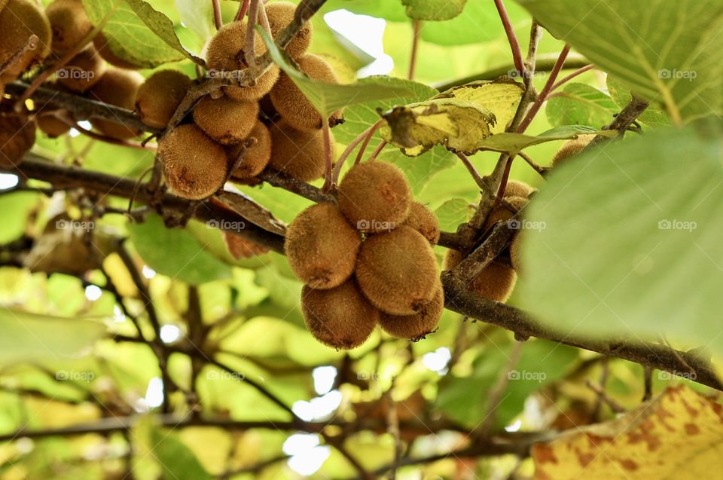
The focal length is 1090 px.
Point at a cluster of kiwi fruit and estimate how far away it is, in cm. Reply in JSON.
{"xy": [367, 261], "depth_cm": 70.4}
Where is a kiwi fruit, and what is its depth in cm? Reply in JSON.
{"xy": [398, 271], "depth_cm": 68.6}
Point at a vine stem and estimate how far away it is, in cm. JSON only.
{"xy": [544, 90], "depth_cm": 75.2}
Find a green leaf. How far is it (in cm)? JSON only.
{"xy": [327, 90], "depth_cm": 63.4}
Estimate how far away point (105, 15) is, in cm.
82.6
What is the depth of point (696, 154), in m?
0.542
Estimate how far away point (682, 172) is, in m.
0.533
